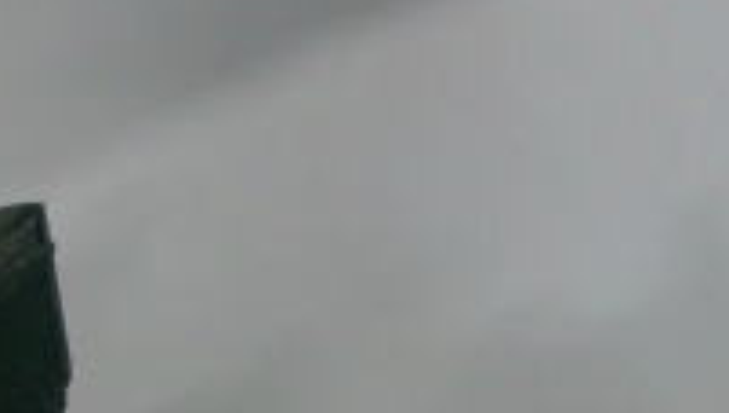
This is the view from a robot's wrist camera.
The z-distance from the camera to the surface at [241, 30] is 15 centimeters.
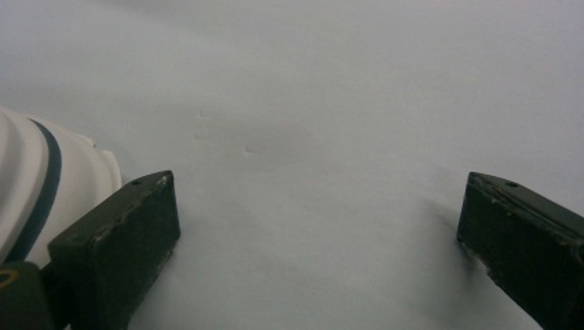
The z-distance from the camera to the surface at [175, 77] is 13 centimeters.
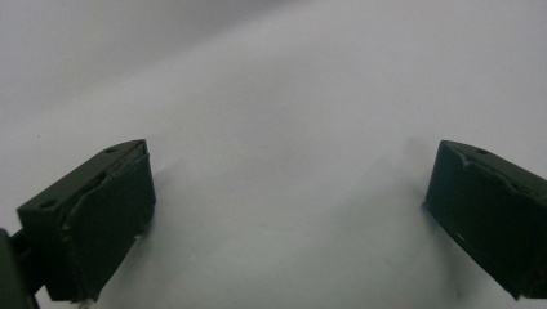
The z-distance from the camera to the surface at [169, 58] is 12 centimeters.
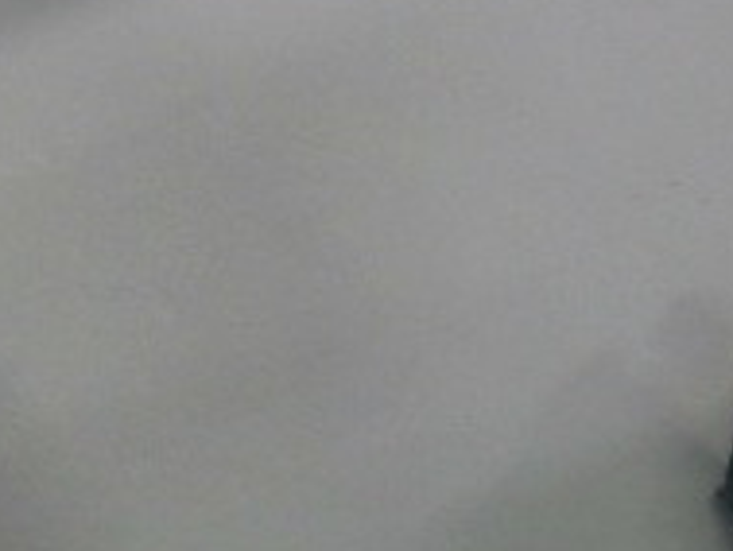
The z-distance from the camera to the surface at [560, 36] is 13 centimeters.
